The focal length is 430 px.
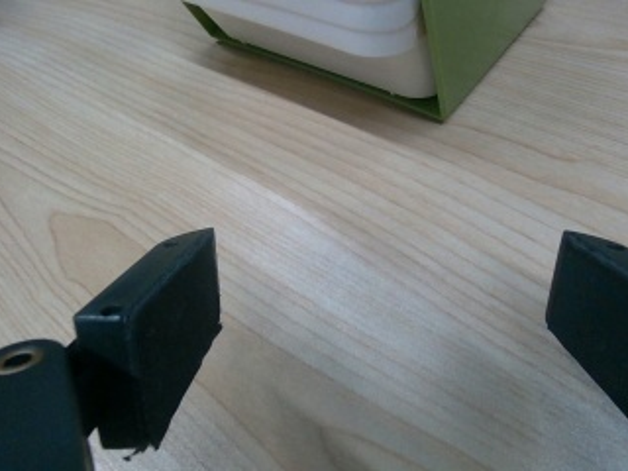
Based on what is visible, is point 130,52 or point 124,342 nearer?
point 124,342

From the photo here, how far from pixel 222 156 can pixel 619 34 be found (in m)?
0.20

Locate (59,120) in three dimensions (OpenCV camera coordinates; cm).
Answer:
(-11.6, -5.3, 20.3)

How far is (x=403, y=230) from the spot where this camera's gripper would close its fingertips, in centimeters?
3.4

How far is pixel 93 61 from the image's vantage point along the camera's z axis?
0.763ft

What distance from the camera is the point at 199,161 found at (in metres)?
0.17

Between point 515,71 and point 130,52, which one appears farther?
point 130,52

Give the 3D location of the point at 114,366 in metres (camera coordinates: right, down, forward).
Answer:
(-0.029, 0.019, 0.065)

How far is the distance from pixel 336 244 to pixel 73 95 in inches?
6.35

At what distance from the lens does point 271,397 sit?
0.11m

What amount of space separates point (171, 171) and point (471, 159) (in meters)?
0.12

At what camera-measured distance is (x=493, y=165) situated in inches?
6.12

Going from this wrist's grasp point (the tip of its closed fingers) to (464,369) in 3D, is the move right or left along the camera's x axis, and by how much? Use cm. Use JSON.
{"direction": "right", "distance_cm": 2.4}

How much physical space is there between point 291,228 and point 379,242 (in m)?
0.03

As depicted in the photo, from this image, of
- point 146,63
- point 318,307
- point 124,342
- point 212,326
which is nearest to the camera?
point 124,342

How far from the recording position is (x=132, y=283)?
0.07 m

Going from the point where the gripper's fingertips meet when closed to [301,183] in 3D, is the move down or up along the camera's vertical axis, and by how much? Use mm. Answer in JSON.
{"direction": "up", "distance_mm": 26}

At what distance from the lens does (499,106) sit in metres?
0.18

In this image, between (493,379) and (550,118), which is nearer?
(493,379)

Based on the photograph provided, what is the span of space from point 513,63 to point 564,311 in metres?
0.15

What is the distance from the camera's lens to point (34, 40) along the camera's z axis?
0.26 meters

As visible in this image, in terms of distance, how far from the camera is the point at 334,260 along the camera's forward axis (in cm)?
13.8

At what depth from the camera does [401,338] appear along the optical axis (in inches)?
4.68

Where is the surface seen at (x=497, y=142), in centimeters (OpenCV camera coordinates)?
(7.2, -3.7, 16.3)

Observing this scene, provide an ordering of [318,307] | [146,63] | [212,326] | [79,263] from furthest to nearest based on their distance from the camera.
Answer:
1. [146,63]
2. [79,263]
3. [318,307]
4. [212,326]

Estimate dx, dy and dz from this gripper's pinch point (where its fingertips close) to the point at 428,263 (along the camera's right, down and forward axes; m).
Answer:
(0.020, 0.003, 0.021)
